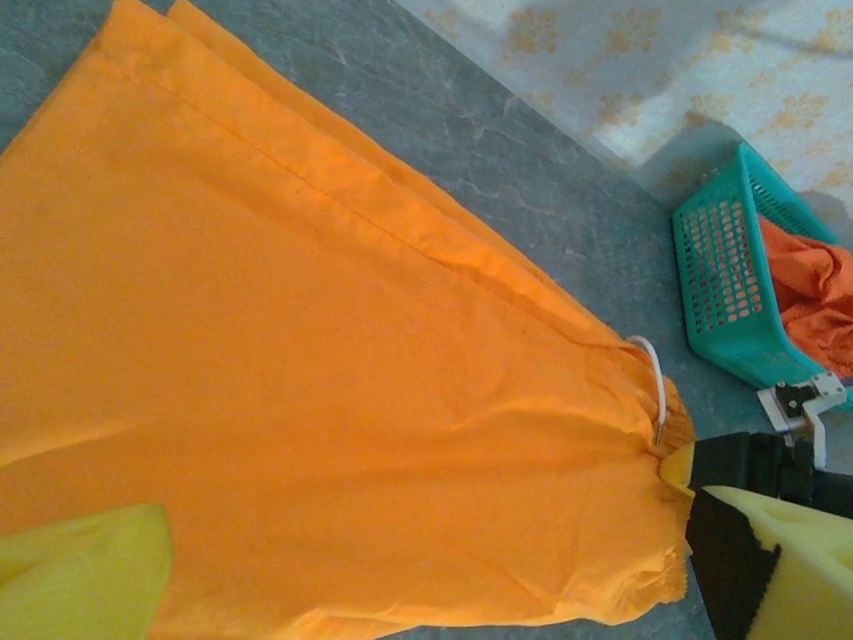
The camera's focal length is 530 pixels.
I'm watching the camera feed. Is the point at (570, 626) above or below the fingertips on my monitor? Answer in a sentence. The point at (570, 626) appears below the fingertips in the photo.
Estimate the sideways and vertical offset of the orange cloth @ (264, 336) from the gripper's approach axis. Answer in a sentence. The gripper should go 82 mm left and 50 mm down.
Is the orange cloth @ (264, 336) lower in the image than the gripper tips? No.
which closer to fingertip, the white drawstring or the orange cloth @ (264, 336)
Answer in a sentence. My pick is the orange cloth.
